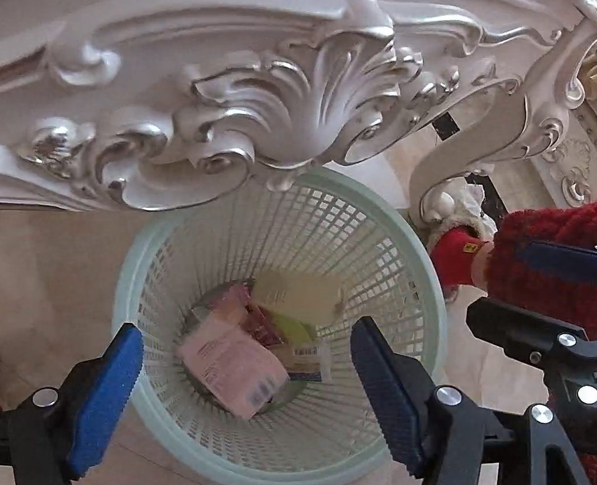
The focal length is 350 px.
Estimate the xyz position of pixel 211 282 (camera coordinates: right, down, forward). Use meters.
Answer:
(-0.099, 0.047, 0.397)

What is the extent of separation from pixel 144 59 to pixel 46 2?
0.135 ft

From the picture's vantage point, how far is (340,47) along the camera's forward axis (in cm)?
12.0

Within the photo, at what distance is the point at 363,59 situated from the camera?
0.440ft

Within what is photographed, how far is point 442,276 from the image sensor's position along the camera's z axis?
51.6 cm

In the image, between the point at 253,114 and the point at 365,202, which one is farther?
the point at 365,202

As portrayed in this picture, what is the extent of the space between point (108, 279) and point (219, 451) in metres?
0.300

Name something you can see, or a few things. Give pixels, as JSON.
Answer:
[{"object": "green mesh wastebasket", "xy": [332, 433]}, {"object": "pink box", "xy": [231, 364]}, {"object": "cream box", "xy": [297, 296]}]

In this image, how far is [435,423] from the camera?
0.236ft

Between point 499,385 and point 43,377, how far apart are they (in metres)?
0.734

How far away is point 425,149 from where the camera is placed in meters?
0.692

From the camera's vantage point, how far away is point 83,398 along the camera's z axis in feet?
0.223

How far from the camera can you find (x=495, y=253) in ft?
1.298

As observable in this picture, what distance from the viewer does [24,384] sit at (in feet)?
1.050

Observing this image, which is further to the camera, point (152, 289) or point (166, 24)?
point (152, 289)

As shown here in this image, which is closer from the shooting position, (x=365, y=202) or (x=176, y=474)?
(x=365, y=202)

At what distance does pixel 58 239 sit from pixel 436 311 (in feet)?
1.523

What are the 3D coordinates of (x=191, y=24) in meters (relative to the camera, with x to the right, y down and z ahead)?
(-0.030, -0.067, 0.089)
